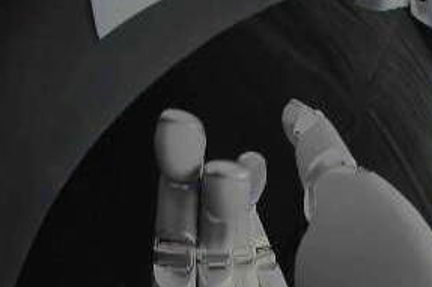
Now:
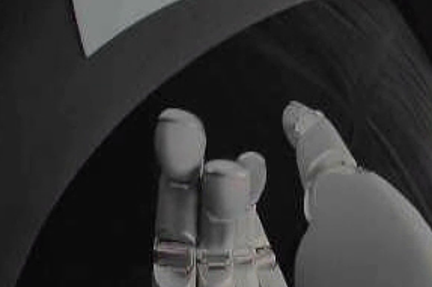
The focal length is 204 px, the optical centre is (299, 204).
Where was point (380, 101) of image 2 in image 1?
[381, 93]
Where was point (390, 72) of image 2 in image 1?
[392, 65]
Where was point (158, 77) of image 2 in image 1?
[166, 62]
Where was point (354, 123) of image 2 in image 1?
[356, 115]
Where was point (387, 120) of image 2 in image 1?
[388, 112]
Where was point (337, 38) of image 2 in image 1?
[339, 29]
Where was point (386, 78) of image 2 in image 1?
[387, 71]
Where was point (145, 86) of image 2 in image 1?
[153, 71]
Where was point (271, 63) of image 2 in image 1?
[274, 53]
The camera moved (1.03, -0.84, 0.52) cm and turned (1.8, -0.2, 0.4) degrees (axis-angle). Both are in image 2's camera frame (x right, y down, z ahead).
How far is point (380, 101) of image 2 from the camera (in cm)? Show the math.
In image 1: (381, 93)
Lens distortion: too large to triangulate
Depth by eye ≈ 119.5 cm
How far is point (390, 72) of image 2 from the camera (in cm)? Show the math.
In image 1: (392, 65)
Lens distortion: too large to triangulate
Depth by eye ≈ 139.9 cm
